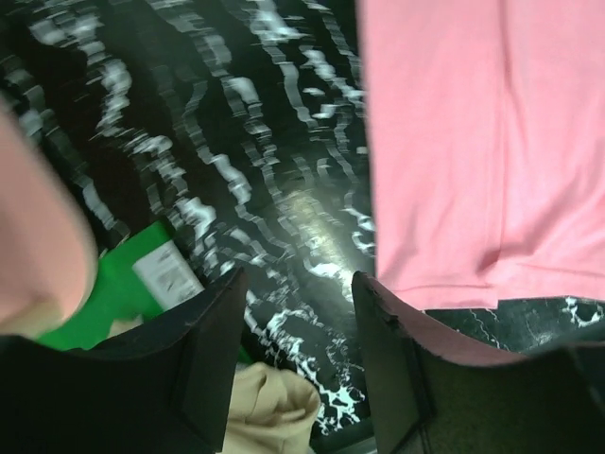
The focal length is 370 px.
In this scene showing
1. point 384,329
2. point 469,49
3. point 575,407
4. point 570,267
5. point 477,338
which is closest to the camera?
point 575,407

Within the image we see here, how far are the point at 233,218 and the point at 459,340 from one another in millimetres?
311

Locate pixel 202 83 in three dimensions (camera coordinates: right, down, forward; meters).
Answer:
(-0.094, -0.136, 0.340)

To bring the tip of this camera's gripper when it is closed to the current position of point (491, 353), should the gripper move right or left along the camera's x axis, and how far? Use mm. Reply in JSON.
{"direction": "right", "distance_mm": 38}

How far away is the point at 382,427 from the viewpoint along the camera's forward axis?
99 mm

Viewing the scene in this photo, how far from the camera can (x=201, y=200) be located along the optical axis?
0.369 meters

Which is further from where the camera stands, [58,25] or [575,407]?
[58,25]

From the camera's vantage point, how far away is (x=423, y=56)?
0.307 meters

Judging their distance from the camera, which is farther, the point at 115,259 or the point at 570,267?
the point at 115,259

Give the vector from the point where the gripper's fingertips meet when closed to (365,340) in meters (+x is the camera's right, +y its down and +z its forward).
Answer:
(0.023, 0.018, -0.025)

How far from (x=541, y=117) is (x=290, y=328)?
306 mm

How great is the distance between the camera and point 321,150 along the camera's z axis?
0.342m

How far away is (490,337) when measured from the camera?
36.9 cm

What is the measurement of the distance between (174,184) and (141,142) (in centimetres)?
5.2

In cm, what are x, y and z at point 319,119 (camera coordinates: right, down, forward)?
(1.5, -10.1, 33.5)

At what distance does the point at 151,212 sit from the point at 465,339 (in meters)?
0.357

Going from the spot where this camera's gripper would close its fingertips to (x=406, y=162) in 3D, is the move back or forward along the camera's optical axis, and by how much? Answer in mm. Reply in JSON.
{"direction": "forward", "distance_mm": 182}

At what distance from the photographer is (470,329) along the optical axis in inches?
14.56

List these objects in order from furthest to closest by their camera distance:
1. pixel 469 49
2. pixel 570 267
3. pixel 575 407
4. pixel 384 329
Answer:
pixel 570 267 → pixel 469 49 → pixel 384 329 → pixel 575 407

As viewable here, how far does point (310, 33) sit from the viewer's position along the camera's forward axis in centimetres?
31.8

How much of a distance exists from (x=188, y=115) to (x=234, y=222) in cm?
11.1

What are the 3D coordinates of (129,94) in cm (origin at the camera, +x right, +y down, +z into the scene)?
(-16.7, -13.1, 35.0)

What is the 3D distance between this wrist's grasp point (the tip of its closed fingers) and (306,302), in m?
0.241

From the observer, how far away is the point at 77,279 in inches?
14.81

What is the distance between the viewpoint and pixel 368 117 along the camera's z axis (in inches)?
12.88

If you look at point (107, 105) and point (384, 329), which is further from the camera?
point (107, 105)

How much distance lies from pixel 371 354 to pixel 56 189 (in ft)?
1.223
